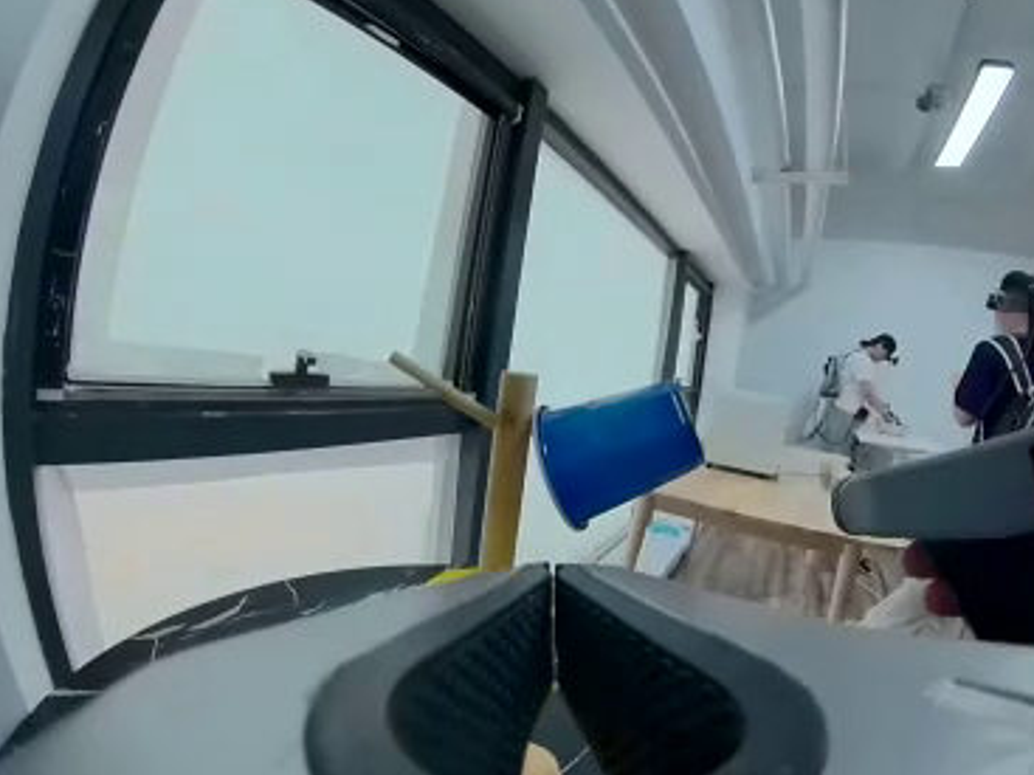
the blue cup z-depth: 20.3 cm
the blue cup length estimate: 7.5 cm
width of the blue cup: 5.3 cm
